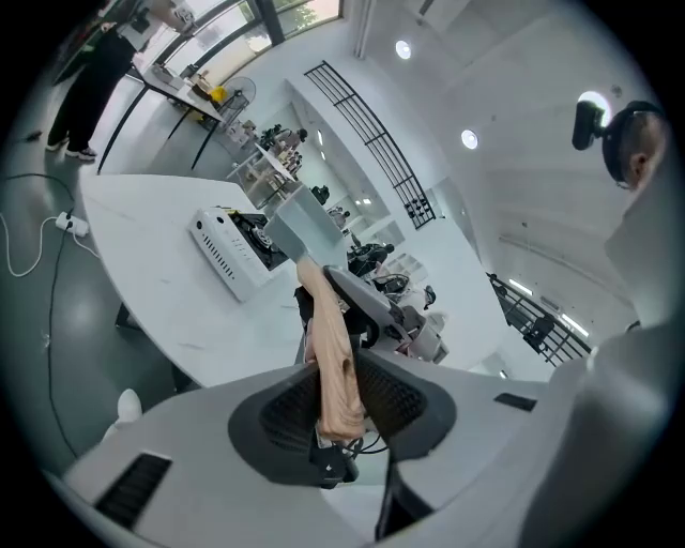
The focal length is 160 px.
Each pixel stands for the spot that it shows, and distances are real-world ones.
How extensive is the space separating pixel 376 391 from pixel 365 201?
557.8 cm

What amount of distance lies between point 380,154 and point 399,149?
61.3cm

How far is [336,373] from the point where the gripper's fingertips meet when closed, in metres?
0.023

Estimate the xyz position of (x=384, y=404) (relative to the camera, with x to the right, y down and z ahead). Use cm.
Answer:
(2.4, 7.4, 7.4)

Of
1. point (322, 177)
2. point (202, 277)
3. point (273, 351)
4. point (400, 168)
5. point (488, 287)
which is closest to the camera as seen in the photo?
point (202, 277)

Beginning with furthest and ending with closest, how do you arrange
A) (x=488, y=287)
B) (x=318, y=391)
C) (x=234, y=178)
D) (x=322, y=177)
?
(x=322, y=177) > (x=234, y=178) > (x=488, y=287) > (x=318, y=391)

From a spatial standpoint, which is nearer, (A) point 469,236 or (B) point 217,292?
(B) point 217,292

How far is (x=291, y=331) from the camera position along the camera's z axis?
513 mm

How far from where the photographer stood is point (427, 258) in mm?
3428

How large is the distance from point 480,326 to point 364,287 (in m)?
2.537

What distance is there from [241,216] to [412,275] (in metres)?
3.225

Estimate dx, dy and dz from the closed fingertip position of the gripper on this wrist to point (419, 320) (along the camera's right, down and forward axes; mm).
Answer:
(87, 6, 75)

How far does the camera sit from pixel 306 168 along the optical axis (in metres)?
4.774

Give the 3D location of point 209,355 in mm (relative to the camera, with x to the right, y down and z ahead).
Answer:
(-260, 163, 241)

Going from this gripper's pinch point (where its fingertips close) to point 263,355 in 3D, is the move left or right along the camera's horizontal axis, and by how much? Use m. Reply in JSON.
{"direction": "left", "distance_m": 0.207}

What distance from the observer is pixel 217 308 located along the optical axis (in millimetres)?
321

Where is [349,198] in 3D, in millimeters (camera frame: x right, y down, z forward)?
(238, -2515, 5182)

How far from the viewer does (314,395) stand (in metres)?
0.087

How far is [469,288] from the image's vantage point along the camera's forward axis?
2264 millimetres

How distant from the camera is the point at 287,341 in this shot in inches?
18.27

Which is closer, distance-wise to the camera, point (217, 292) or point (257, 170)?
point (217, 292)

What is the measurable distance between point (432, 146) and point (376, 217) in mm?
2938

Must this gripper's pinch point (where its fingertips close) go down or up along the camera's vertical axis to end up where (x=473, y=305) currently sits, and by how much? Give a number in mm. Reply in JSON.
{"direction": "down", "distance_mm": 445}

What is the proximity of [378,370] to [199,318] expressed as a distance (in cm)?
37.2

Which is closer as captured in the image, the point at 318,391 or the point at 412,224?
the point at 318,391

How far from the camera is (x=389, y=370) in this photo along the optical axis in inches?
3.08

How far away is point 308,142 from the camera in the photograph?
4.511m
